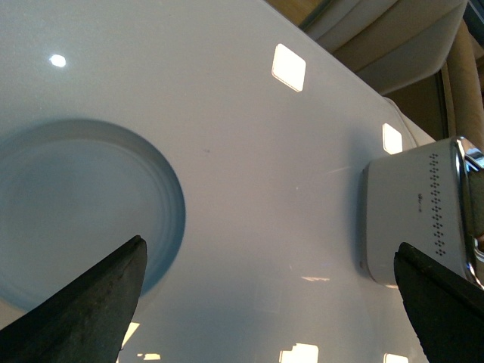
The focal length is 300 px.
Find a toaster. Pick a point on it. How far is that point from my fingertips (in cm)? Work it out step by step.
Where the fingertips would meet: at (268, 249), depth: about 10.2 cm
Toaster: at (419, 198), depth: about 48.3 cm
Ahead = object depth - fingertip depth = 48.3 - 10.2 = 38.1 cm
Right of the fingertips: about 27.7 cm
Down from the fingertips: about -0.1 cm
Total distance = sqrt(ahead^2 + right^2 + down^2) = sqrt(38.1^2 + 27.7^2 + (-0.1)^2) = 47.1 cm
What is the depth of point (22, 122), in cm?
30.9
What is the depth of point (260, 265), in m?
0.436
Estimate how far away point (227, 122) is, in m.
0.468
